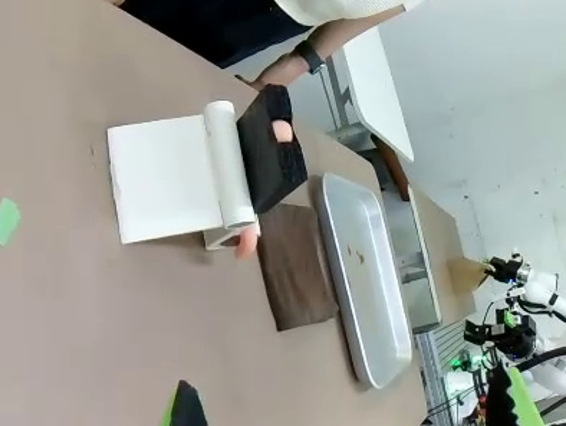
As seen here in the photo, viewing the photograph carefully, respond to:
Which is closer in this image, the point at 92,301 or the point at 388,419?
the point at 92,301

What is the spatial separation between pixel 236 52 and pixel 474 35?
298.9cm

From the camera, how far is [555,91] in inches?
149.41

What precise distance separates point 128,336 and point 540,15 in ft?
11.577

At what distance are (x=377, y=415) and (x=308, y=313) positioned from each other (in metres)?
0.286

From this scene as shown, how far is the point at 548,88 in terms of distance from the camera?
383.3 cm

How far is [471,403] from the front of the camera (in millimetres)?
2116

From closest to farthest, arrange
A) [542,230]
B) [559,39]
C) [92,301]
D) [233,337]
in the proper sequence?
1. [92,301]
2. [233,337]
3. [559,39]
4. [542,230]

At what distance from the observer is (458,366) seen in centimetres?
239.1

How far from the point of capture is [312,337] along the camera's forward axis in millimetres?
677

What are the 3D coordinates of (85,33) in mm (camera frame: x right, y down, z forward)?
(-182, -165, 436)

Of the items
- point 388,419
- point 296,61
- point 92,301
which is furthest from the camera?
point 296,61

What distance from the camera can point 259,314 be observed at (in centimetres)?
57.2

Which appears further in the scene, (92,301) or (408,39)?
(408,39)

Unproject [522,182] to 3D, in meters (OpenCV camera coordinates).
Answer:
(1.916, -0.276, 3.870)

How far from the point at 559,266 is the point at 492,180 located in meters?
0.898

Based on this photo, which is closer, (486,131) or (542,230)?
(542,230)

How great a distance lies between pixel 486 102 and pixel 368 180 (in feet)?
11.195

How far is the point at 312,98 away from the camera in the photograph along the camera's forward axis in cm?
206.5

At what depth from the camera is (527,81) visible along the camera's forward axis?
376.9 centimetres

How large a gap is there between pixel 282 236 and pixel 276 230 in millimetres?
17

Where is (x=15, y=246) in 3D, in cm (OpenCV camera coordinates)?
(-18.1, 1.9, 31.8)

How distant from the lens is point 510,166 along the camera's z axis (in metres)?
3.932
